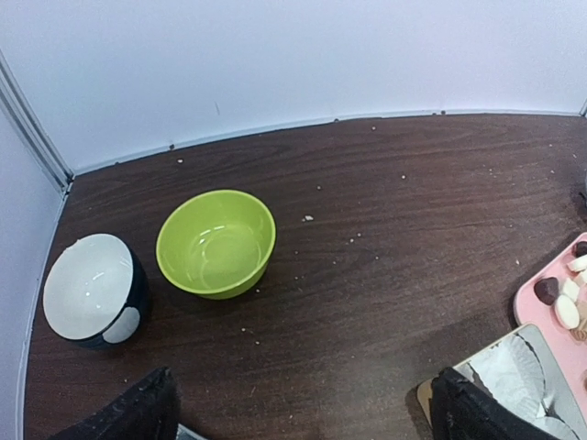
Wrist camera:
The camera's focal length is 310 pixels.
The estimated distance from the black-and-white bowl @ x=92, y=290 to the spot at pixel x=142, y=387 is 26 centimetres.
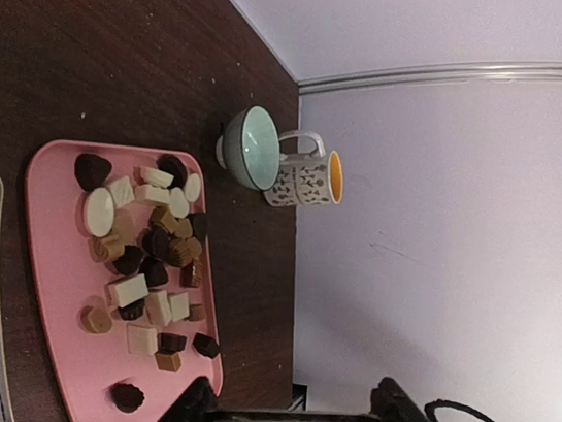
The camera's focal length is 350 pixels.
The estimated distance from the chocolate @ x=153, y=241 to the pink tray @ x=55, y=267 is 10 centimetres.
